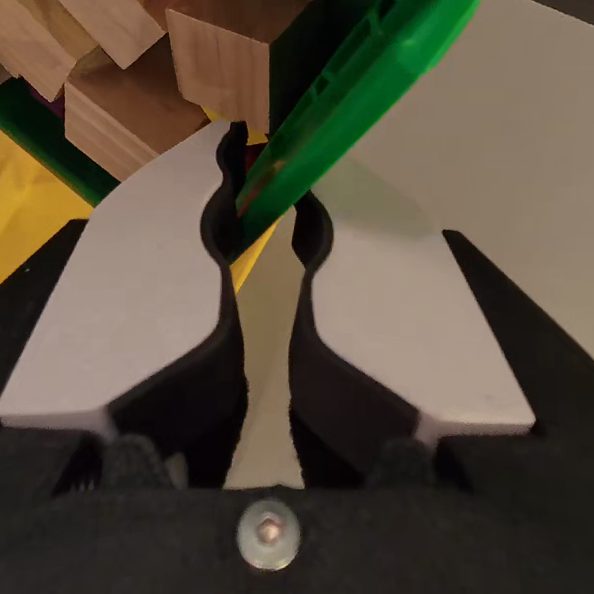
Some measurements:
Q: For this image, determine the depth of the point at x=260, y=100. (Unit: mm) Use a full sentence.
A: The camera is separated from the point at x=260, y=100 by 141 mm.
Q: The point at x=442, y=214 is less than 540 mm from camera, true? Write 1 for yes and 0 for no.
A: 1
Q: Give the depth of the point at x=503, y=22 relative to the camera. (Unit: mm) Use a full sentence.
A: The camera is separated from the point at x=503, y=22 by 399 mm.
Q: need distance the point at x=491, y=173 to the point at x=449, y=152
(Unit: mm) Use a full sentence.
A: As the crow flies, the point at x=491, y=173 to the point at x=449, y=152 is 36 mm.
Q: Depth reading at the point at x=371, y=441 in mm? Use a full sentence.
A: In camera coordinates, the point at x=371, y=441 has a depth of 76 mm.
Q: Estimate how far from the lens the point at x=76, y=379 is. (Unit: mm) Use a full sentence.
A: Along the camera's viewing axis, the point at x=76, y=379 is 70 mm out.
